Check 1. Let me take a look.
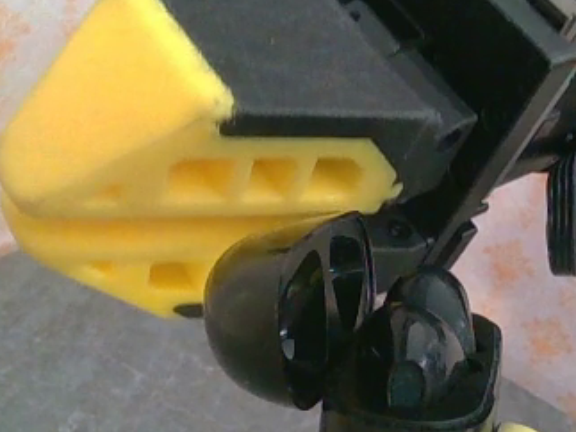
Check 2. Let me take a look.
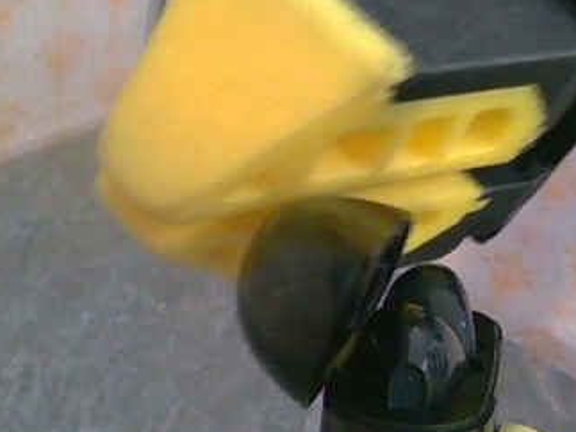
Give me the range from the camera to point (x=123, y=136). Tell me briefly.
9.1 cm from the camera.

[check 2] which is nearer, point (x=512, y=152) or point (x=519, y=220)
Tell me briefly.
Closer: point (x=512, y=152)

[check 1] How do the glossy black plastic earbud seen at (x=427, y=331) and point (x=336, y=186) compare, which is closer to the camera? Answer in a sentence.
The glossy black plastic earbud seen at (x=427, y=331) sits closer.

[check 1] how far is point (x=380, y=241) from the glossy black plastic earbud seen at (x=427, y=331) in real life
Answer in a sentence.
I'd say 6.8 cm.

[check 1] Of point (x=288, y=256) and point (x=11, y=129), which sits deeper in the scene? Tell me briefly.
Farther: point (x=11, y=129)

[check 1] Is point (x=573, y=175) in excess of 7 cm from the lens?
Yes.

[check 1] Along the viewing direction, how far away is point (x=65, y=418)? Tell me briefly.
Around 58.4 cm.

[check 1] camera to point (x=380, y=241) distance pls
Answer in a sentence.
The depth is 14.5 cm.

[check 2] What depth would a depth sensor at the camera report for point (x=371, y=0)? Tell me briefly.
Depth: 8.7 cm.

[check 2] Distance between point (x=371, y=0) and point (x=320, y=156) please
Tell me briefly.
Somewhere around 2.1 cm.

